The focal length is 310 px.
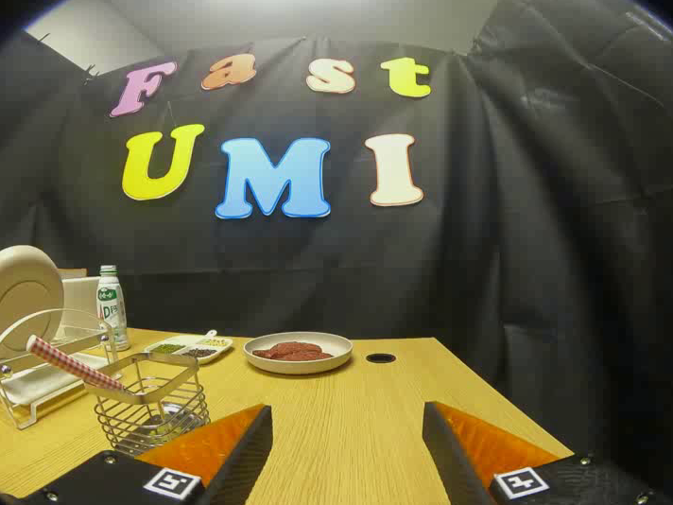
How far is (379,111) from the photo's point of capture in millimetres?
996

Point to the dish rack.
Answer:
(24,379)

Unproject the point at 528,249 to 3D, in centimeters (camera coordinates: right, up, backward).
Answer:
(53.8, 2.6, -75.4)

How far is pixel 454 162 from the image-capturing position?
93.3 cm

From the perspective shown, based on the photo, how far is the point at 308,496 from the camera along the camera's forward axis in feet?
0.486

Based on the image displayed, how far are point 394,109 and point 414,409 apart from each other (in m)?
1.072

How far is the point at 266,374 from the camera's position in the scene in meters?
0.439

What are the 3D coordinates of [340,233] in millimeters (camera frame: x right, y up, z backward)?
(12, 67, -922)

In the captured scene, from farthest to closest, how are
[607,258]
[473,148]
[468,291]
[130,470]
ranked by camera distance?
[473,148] → [468,291] → [607,258] → [130,470]

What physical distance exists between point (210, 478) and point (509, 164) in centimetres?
105.7

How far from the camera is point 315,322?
0.880m

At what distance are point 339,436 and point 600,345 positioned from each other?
25.89 inches

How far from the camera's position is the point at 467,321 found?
834 millimetres

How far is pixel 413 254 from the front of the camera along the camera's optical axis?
0.886 meters

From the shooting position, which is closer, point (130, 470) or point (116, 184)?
point (130, 470)

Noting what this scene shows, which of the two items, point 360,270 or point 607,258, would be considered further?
point 360,270

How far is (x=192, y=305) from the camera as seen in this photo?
2.821 feet

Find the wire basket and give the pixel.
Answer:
[152, 413]

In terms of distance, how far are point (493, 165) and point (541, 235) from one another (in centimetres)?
34.2
